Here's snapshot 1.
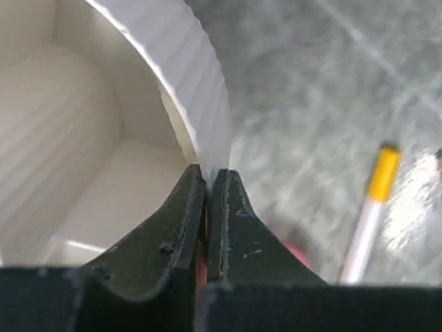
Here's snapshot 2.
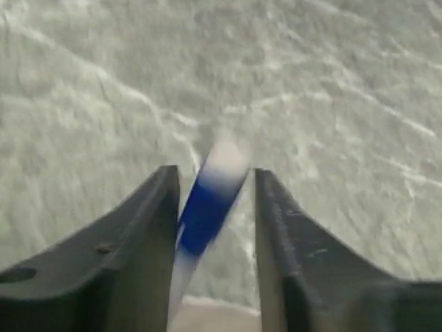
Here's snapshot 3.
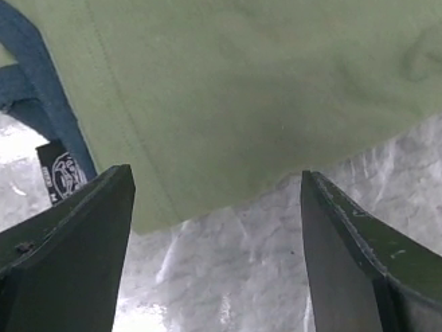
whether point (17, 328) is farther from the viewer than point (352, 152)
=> No.
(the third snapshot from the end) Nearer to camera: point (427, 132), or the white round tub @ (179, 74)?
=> The white round tub @ (179, 74).
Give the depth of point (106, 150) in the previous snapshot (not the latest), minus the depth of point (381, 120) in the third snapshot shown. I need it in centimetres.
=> 8.6 cm.
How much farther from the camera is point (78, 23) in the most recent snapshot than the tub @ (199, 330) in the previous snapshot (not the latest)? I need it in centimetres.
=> 4.5 cm.
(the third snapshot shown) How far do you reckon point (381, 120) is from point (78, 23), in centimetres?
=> 15.2 cm.
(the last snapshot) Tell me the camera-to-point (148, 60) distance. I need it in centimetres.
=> 24.8 cm.
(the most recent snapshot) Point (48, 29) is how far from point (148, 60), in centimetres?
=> 4.8 cm.
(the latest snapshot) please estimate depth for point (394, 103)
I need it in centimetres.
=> 25.3 cm.
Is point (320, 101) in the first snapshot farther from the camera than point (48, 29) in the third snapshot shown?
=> Yes.
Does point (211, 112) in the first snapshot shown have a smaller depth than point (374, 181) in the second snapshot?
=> Yes.
